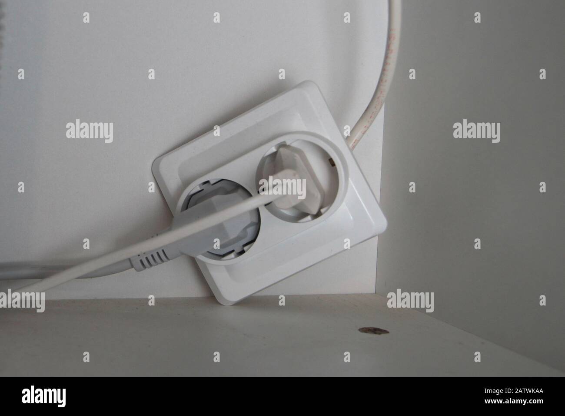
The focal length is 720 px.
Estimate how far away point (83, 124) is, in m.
0.388
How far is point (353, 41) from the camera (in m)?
0.420
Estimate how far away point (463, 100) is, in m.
0.365
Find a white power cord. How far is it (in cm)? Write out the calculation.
Location: (151, 243)
Edges: (20, 291), (286, 196)
Size in the image = √((286 − 20)² + (291 − 196)²) = 282 px
True size ≈ 13.3 cm
Depth = focal length × true size ÷ size in the image = 720 × 13.3 ÷ 282 = 34.0 cm
